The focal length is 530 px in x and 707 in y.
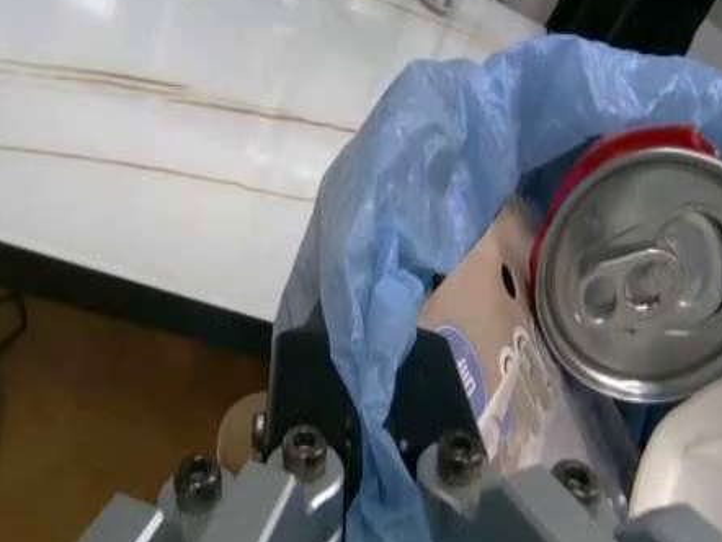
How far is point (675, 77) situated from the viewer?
0.17m

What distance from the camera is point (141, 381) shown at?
1129 mm

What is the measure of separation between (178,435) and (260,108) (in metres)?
0.80

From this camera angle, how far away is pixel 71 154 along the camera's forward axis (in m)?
0.33

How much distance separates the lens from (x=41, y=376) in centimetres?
102.5

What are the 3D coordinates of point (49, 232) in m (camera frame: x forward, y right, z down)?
(0.291, -0.182, -0.017)

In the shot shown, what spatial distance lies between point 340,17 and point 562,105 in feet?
1.83

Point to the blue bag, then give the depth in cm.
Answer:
(443, 201), 13.2 cm

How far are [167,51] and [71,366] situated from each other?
0.82m

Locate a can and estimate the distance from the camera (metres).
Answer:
[655,275], 0.140 metres

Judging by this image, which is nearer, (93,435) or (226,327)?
(226,327)

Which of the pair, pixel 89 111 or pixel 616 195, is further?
pixel 89 111

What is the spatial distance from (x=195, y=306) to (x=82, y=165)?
0.11 m

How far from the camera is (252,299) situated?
33.4cm

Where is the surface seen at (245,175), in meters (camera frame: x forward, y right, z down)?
(0.404, -0.090, -0.055)

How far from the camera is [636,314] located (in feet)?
0.47

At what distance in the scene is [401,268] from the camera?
0.11 m

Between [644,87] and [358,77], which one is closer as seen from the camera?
[644,87]

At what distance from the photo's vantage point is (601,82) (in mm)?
156
